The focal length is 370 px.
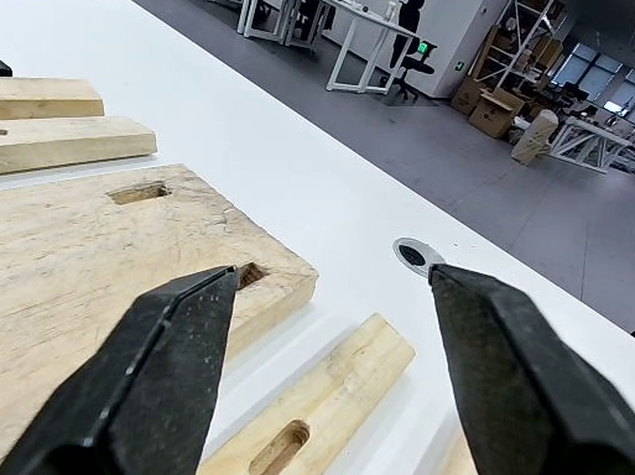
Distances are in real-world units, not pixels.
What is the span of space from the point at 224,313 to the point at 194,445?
2.9 centimetres

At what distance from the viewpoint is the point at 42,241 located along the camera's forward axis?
7.22 inches

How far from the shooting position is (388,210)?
1.327 ft

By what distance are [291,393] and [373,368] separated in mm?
50

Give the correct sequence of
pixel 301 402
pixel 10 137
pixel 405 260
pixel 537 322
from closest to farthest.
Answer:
pixel 537 322, pixel 301 402, pixel 10 137, pixel 405 260

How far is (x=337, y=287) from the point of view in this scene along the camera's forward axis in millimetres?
275

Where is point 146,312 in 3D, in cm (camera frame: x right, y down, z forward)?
(-3.1, 1.4, 6.9)

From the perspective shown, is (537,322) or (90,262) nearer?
(537,322)

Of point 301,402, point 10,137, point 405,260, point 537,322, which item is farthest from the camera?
point 405,260

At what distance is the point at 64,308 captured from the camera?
160 millimetres

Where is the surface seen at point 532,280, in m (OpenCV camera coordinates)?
(0.232, 0.046, 0.393)

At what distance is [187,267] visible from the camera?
20.1cm

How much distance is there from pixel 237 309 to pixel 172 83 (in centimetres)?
37.8

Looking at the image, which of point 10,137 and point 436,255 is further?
point 436,255

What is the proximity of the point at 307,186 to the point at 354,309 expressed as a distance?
164mm

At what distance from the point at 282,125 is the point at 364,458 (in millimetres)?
403

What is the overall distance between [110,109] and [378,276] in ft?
0.962

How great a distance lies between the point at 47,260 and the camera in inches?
6.92

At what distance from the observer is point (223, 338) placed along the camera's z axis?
0.093m

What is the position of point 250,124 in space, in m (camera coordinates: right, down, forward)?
(-0.079, -0.134, 0.457)

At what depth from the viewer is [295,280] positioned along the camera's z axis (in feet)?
0.731

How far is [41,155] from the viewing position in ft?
0.841

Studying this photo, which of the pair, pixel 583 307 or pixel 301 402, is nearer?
pixel 301 402
